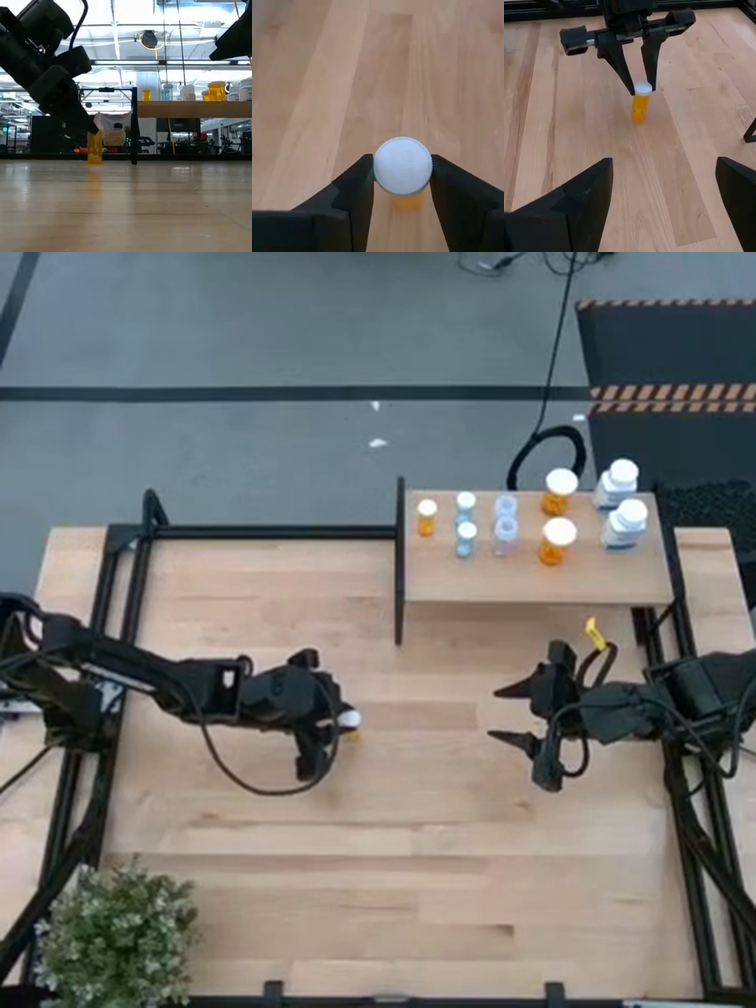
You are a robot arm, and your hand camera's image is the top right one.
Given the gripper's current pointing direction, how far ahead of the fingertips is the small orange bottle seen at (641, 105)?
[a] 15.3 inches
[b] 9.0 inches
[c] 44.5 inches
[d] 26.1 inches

b

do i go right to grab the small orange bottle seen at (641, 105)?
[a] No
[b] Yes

a

